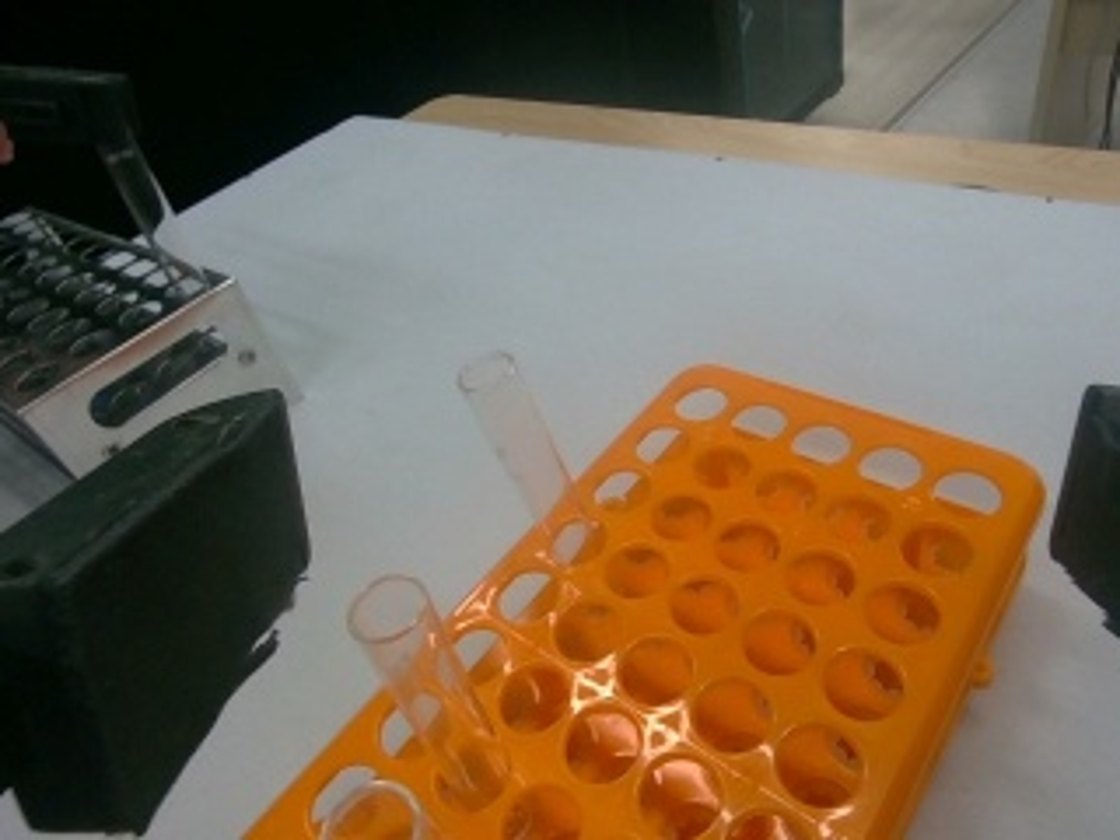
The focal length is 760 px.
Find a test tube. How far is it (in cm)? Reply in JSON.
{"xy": [393, 621], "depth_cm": 14.0}
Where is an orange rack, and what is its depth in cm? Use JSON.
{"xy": [729, 666], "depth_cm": 18.8}
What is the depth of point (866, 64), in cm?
235.1
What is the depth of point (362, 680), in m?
0.263
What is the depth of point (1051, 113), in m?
1.452
